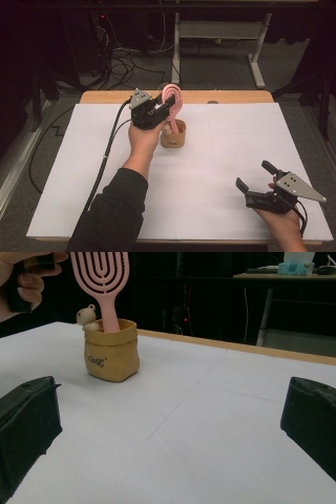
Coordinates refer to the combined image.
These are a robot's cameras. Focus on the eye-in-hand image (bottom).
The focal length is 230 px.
| distance camera to the brush at (x=100, y=272) | 29.1 centimeters |
| depth separation the pot at (x=113, y=351) to the surface at (x=4, y=373) | 5.0 centimeters |
| farther one between the surface at (x=147, y=451) and the surface at (x=56, y=305) | the surface at (x=56, y=305) |
| depth of the surface at (x=260, y=465) | 20.0 centimeters |
| estimated depth of the surface at (x=149, y=291) | 156.8 centimeters |
| greater camera distance (the surface at (x=114, y=434), the surface at (x=179, y=330)) | the surface at (x=179, y=330) |
| spatial distance the brush at (x=100, y=272) to the pot at (x=113, y=351) | 10.3 centimeters |
